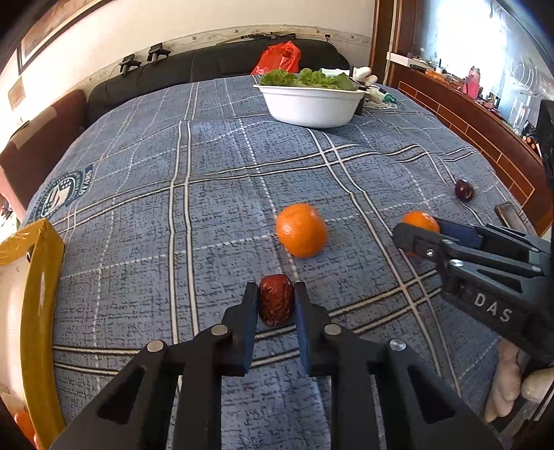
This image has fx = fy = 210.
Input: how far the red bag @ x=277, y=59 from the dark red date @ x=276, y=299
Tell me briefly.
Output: Going straight from the red bag @ x=277, y=59 to the dark red date @ x=276, y=299 covers 1022 mm.
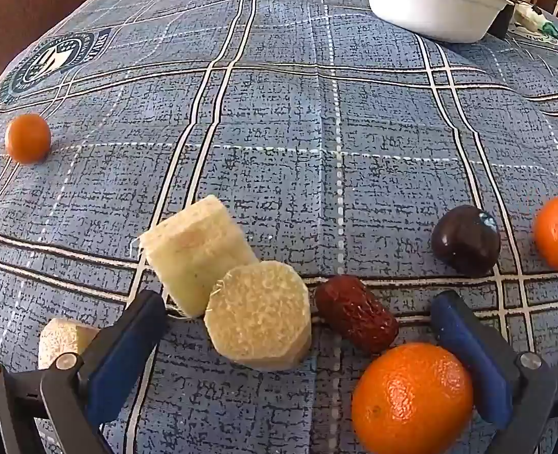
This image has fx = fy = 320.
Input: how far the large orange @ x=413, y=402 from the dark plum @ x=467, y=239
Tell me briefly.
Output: Going straight from the large orange @ x=413, y=402 to the dark plum @ x=467, y=239 covers 65 mm.
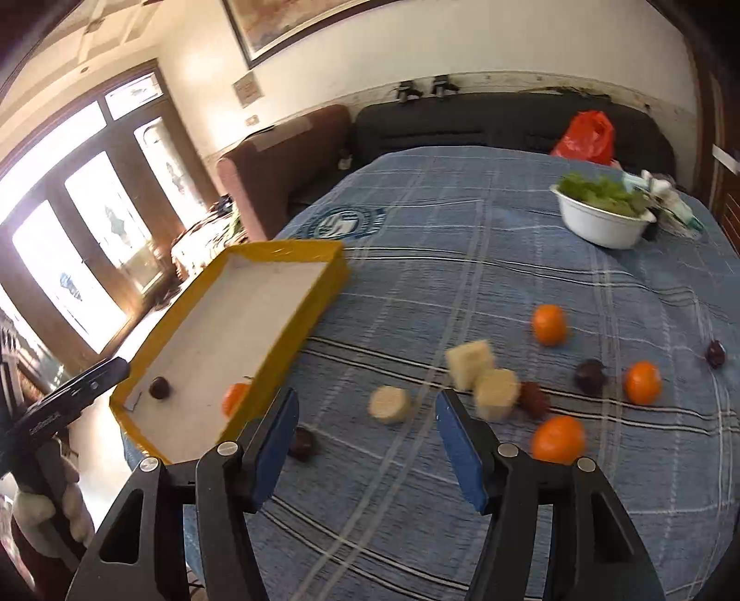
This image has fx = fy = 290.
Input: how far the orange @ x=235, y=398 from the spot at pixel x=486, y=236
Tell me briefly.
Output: Going straight from the orange @ x=235, y=398 to the spot at pixel x=486, y=236 covers 341 mm.
